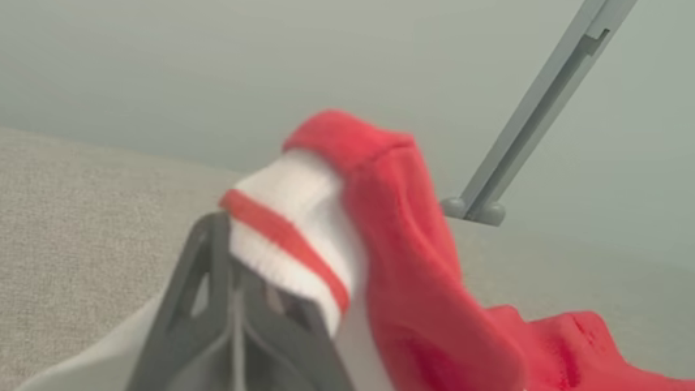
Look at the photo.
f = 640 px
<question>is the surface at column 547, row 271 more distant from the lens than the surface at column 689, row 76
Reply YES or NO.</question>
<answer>NO</answer>
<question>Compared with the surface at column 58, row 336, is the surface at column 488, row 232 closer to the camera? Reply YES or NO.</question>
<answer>NO</answer>
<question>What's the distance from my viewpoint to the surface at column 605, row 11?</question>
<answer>788 mm</answer>
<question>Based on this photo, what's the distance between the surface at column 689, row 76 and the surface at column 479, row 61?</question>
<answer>304 mm</answer>
